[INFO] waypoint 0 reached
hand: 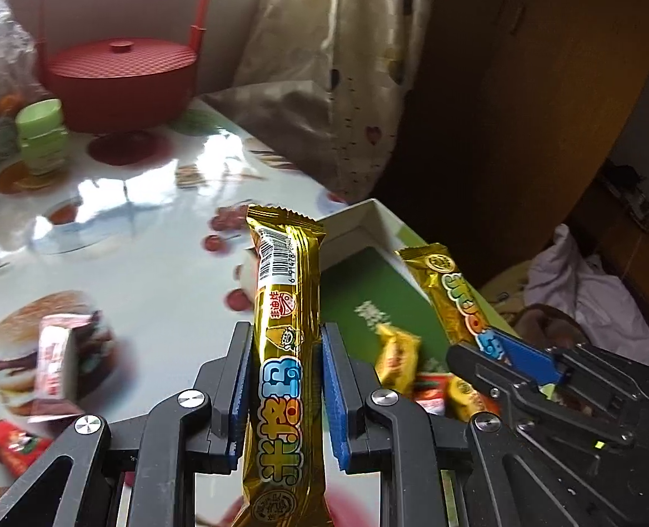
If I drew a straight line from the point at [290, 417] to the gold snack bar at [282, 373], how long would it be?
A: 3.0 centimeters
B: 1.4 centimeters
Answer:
B
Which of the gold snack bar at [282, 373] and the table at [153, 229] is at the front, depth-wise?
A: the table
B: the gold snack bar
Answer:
B
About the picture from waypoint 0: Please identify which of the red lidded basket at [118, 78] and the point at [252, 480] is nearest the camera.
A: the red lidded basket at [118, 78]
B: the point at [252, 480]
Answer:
B
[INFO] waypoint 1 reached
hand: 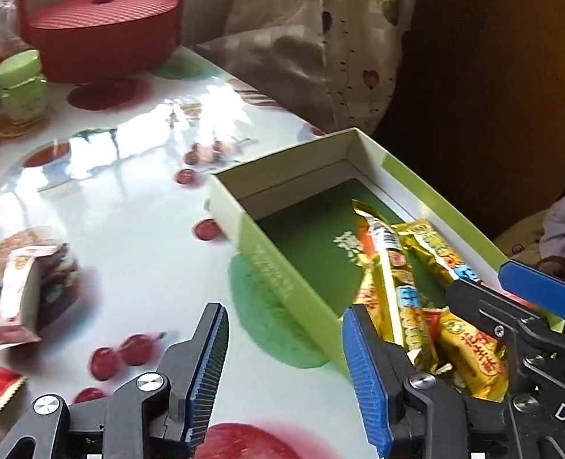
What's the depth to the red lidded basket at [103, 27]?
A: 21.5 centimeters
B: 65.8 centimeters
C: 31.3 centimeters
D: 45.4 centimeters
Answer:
C
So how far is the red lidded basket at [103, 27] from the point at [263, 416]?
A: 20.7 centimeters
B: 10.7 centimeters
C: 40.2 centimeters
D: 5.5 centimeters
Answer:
C
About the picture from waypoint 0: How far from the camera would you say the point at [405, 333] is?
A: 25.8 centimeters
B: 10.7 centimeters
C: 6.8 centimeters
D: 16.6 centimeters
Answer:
A
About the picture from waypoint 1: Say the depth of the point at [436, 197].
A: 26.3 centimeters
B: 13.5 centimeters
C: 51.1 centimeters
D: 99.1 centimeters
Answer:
A
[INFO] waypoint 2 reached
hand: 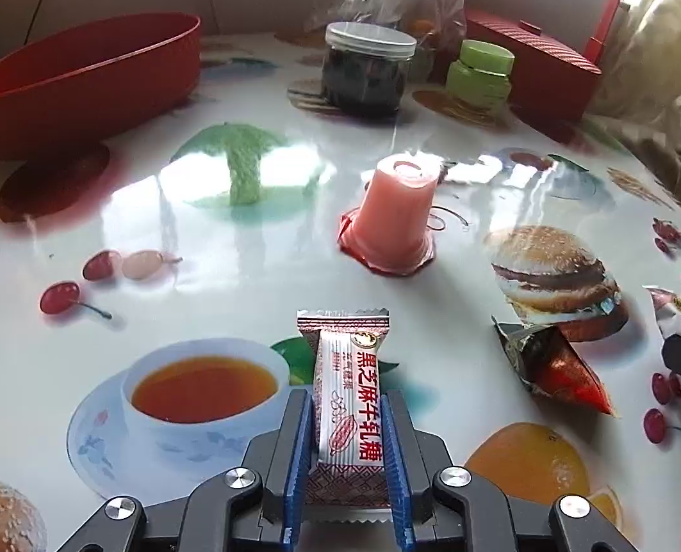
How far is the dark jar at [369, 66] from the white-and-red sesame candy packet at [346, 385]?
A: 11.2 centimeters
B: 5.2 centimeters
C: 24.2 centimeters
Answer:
C
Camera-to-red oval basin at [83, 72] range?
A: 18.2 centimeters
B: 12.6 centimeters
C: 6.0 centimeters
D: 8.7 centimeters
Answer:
A
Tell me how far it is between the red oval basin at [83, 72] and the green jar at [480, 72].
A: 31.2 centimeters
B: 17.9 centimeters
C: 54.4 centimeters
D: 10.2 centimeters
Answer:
A
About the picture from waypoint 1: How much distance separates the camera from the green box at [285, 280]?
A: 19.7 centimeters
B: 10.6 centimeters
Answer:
A
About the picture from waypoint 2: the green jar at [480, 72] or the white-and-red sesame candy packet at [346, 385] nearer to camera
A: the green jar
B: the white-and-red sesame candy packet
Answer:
B
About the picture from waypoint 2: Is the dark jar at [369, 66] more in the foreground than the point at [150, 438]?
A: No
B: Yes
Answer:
A
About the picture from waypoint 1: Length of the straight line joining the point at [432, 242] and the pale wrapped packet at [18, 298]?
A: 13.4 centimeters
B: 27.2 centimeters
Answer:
B
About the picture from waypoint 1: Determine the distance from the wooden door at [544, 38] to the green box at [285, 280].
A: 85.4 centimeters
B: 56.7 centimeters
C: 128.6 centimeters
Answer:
A
